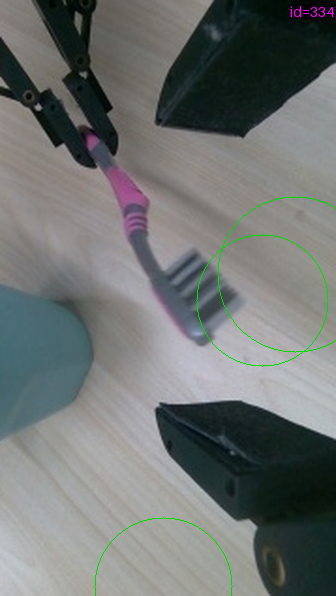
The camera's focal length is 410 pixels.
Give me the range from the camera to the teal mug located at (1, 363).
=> 16.4 cm
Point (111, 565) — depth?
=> 24.1 cm
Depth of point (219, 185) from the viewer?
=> 24.6 cm
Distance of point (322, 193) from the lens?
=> 22.8 cm
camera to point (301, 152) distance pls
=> 23.3 cm
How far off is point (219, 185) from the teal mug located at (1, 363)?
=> 15.9 cm
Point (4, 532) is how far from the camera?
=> 26.3 cm
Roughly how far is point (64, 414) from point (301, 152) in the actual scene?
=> 21.3 cm
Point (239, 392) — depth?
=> 23.0 cm
